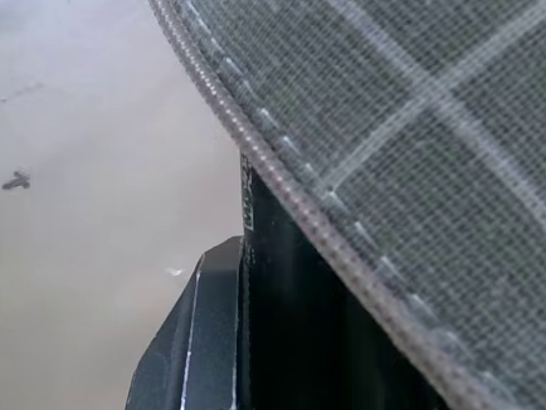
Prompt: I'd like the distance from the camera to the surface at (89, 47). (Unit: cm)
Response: ~19.8 cm

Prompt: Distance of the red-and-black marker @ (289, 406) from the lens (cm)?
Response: ~7.2 cm

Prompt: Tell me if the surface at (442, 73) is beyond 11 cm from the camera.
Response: Nope

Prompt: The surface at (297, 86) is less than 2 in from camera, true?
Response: Nope

